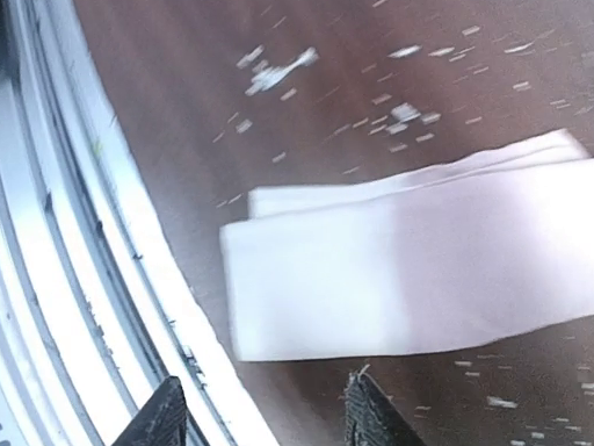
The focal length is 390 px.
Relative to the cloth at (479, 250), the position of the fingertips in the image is lower.
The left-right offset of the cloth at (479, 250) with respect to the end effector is 0.11 m to the right.
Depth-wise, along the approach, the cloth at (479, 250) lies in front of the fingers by 0.08 m.
